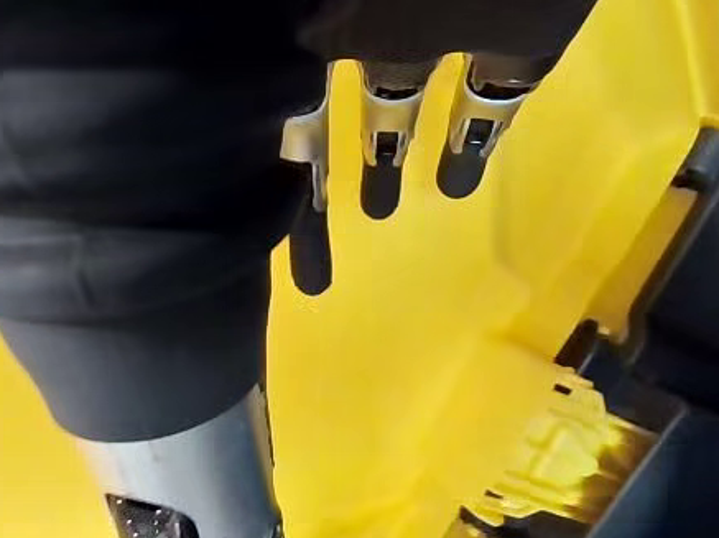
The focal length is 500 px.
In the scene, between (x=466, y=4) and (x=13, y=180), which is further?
(x=466, y=4)

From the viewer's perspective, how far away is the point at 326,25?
70 millimetres

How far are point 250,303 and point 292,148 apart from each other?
91 millimetres

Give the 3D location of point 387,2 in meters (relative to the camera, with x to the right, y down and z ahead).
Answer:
(0.004, -0.037, 0.074)

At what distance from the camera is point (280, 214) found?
0.214 ft

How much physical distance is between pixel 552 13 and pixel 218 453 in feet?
0.296

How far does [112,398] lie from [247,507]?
1.11 inches

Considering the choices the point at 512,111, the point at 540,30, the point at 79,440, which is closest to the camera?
the point at 79,440

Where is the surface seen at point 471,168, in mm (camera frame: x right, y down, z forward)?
(36, -32, 169)

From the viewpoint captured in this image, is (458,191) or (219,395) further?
(458,191)

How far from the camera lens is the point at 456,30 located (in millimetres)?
87

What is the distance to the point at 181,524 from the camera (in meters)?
0.069

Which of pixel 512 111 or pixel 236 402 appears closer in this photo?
pixel 236 402

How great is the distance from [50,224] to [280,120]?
0.097 ft

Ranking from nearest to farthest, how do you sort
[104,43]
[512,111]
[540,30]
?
1. [104,43]
2. [540,30]
3. [512,111]

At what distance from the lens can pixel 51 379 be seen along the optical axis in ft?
0.200

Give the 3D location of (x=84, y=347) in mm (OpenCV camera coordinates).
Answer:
(-34, 10, 58)

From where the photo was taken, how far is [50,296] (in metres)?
0.053

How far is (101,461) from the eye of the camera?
0.219 ft

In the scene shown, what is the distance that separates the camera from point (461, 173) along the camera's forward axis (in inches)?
6.72

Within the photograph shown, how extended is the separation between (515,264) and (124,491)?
9.92 inches

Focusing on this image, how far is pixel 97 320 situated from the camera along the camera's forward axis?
55mm

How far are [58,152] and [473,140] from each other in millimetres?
130
